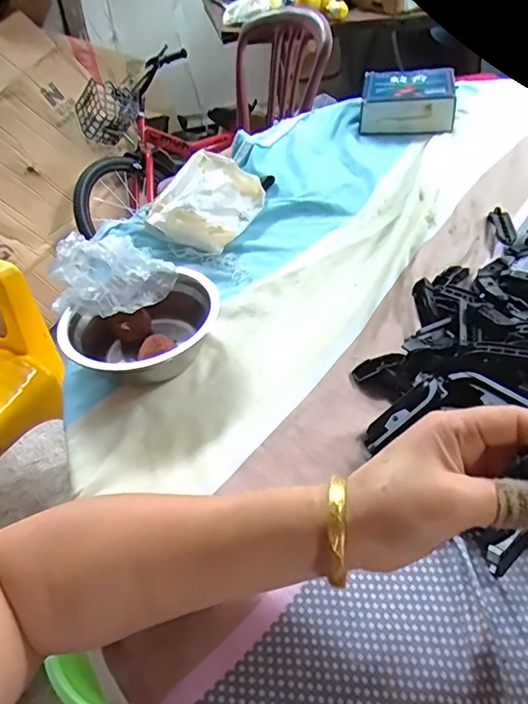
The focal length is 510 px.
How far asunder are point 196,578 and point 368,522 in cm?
10.1

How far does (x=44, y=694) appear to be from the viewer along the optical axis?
0.978m

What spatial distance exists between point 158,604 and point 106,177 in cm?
195.3

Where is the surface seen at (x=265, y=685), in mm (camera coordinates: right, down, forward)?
(1, 176, 270)

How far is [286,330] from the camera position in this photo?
477 millimetres

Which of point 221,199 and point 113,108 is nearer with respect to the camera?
point 221,199

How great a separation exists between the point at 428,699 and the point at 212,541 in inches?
5.38

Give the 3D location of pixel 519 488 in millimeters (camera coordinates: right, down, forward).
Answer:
(115, 61, 231)

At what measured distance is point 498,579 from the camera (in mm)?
300

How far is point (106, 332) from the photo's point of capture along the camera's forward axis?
486mm

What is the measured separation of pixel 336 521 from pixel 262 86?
1870 mm

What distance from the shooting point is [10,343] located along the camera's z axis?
3.758 feet

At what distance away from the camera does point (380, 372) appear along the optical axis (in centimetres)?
41.5

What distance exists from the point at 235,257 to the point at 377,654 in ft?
1.331

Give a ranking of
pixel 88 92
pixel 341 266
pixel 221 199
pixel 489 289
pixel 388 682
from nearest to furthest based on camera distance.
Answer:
pixel 388 682 → pixel 489 289 → pixel 341 266 → pixel 221 199 → pixel 88 92

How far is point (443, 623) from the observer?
0.942 feet

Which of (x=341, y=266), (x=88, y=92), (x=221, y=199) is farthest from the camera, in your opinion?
(x=88, y=92)

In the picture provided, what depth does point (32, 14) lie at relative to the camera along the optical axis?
212.0 cm

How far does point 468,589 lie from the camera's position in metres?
0.297

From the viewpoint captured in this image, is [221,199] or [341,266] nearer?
[341,266]

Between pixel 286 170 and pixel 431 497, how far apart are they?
1.941ft

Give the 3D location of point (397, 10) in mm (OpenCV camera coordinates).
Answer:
(475, -1220, 1830)

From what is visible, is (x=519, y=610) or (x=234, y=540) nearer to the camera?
(x=234, y=540)
